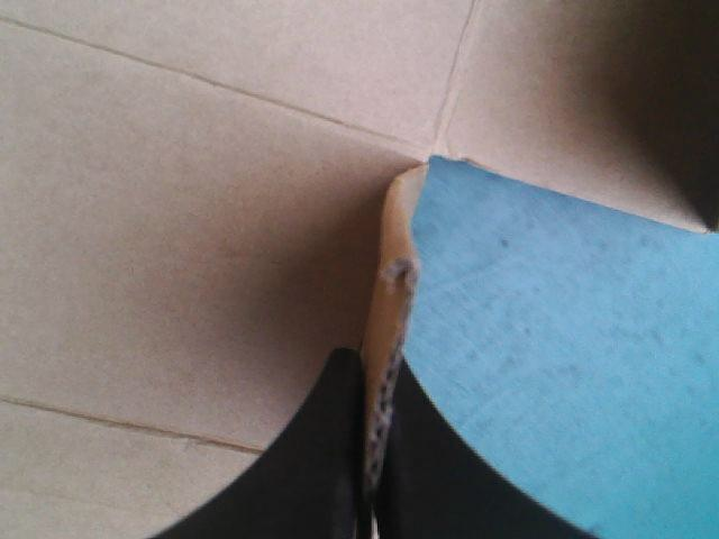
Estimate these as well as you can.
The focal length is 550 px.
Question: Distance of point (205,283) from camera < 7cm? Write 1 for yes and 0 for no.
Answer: 0

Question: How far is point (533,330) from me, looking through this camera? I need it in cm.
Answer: Around 18.4cm.

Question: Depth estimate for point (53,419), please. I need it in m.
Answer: Close to 0.164m.

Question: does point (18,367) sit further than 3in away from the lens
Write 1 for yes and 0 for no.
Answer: 1

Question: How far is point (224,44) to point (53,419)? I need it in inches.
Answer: ~4.7in

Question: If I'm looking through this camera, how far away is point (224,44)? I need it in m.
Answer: 0.147m or so.

